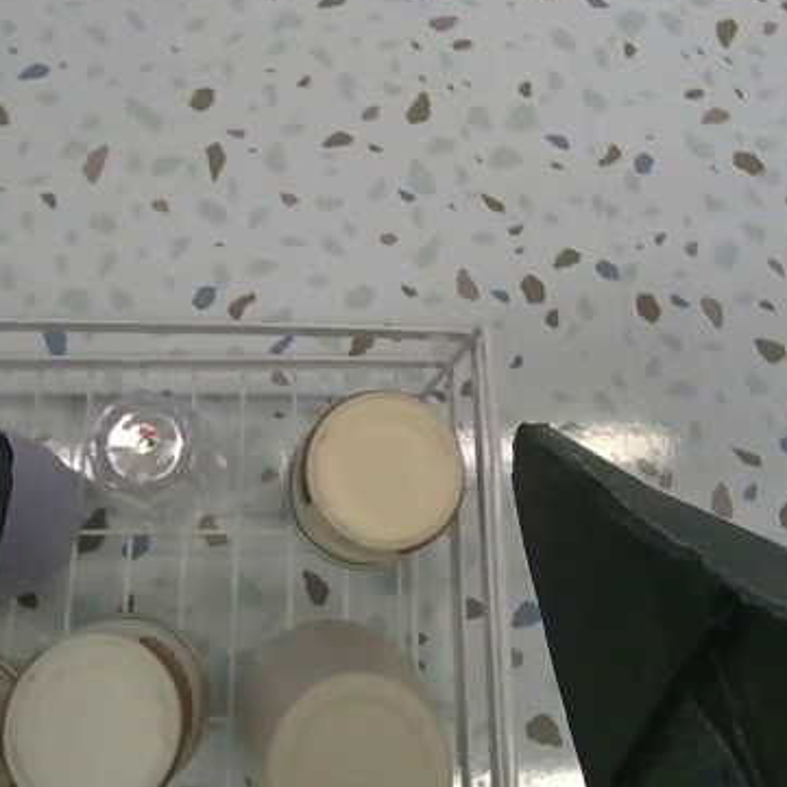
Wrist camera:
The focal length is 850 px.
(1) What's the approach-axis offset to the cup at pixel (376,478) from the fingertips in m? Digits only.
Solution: 0.095
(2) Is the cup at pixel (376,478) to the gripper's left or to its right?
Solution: right
